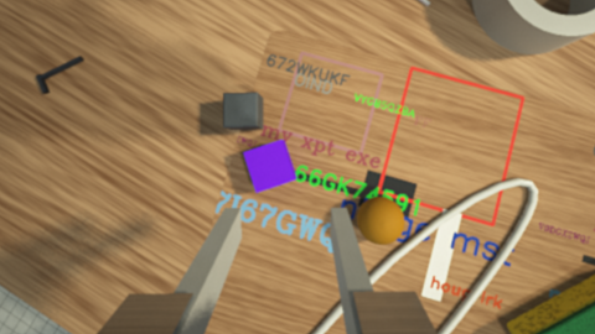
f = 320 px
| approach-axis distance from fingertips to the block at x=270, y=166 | 12.9 cm. |
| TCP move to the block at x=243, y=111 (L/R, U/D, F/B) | Left by 4.3 cm / up by 3.8 cm / forward by 13.3 cm. |
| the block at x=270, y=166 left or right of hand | Left. |
